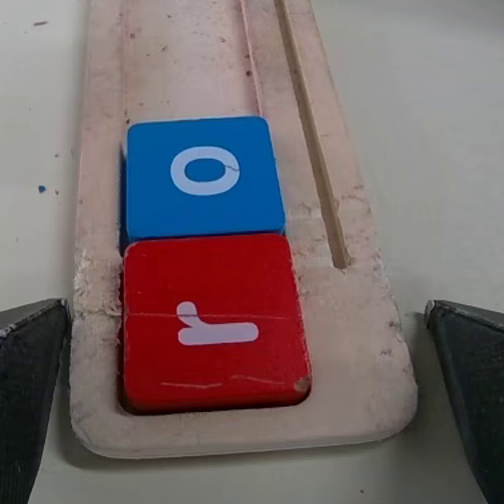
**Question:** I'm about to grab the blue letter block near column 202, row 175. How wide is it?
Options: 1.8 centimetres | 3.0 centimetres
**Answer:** 3.0 centimetres

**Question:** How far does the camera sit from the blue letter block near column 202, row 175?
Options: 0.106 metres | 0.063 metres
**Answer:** 0.106 metres

